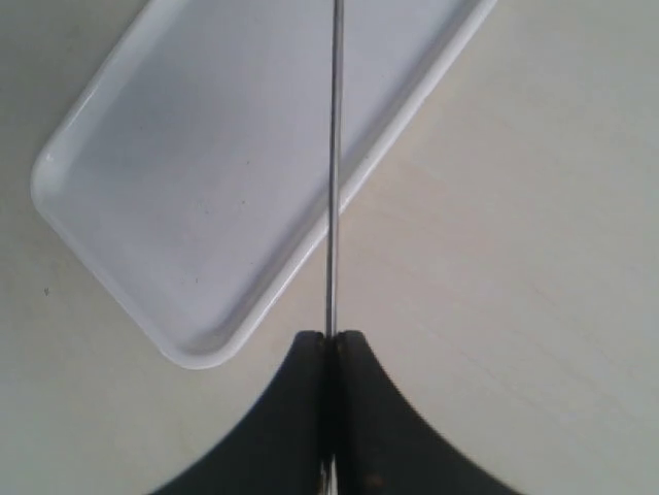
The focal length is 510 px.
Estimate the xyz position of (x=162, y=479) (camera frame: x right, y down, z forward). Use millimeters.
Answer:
(-83, 126, 258)

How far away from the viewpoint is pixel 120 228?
0.31m

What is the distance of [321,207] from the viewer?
0.842 feet

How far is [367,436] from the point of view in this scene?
75 millimetres

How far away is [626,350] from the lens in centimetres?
19.6

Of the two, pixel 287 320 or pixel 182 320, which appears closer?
pixel 287 320

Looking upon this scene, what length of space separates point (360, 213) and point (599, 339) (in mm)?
114

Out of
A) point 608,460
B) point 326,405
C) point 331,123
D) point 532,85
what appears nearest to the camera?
point 326,405

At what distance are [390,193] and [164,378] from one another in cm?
15.4

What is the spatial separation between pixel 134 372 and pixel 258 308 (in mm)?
85

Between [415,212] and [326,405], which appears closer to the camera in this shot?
[326,405]

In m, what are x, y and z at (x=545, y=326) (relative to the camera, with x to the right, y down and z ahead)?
(0.089, 0.040, 0.209)

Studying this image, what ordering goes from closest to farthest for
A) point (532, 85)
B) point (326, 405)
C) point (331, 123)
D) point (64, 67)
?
point (326, 405) < point (532, 85) < point (331, 123) < point (64, 67)

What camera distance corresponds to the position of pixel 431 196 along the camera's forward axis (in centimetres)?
23.9

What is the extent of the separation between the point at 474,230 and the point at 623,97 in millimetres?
83

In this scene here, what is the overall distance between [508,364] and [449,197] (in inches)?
3.02

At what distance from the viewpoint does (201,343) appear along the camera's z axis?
265mm

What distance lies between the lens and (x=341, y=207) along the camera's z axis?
25.1 centimetres

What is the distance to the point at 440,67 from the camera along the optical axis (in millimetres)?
246

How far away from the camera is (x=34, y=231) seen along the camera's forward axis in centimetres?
33.3

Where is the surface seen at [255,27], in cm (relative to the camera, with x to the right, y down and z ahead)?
(-4.2, -11.8, 30.0)

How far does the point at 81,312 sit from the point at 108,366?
0.04 metres

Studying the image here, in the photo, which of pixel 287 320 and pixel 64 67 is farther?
pixel 64 67
